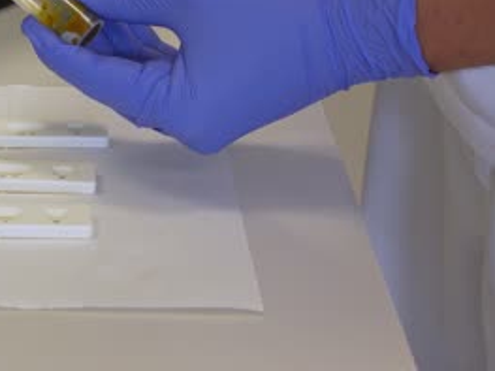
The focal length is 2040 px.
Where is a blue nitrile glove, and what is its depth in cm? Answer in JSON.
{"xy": [238, 42], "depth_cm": 95.5}
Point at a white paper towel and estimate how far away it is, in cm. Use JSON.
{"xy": [110, 270], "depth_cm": 89.7}
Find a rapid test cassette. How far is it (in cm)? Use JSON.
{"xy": [10, 221], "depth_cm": 92.2}
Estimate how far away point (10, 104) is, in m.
1.057
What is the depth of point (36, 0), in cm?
100.4
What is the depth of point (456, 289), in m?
1.152
